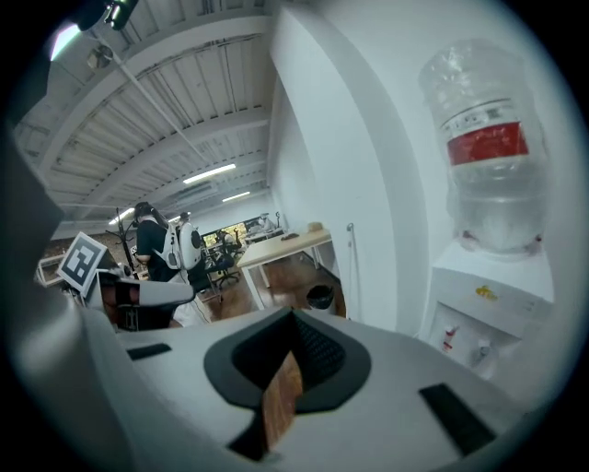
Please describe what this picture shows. The picture is a wide-angle view of a white-walled workspace with a water dispenser on the right, a table and a dark waste bin in the middle, and a person in dark clothing on the left.
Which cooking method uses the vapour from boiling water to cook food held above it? Steaming
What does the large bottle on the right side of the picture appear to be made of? Clear plastic
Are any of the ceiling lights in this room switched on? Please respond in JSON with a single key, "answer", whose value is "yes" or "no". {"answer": "yes"}
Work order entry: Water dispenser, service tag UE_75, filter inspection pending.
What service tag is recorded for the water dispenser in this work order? The recorded service tag is UE_75.
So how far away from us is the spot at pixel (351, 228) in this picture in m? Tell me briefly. Looks like 0.67 m.
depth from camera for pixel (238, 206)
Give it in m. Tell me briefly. Maybe 4.44 m.
